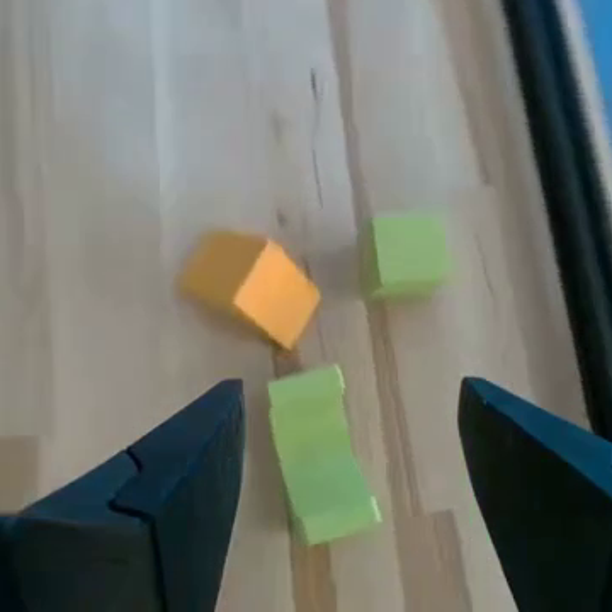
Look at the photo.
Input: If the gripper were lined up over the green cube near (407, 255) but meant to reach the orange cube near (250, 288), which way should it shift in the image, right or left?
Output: Left
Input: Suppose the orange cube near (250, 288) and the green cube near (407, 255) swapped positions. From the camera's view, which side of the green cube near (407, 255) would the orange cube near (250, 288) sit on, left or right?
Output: Right
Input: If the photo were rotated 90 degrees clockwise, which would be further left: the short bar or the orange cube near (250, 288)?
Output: The short bar
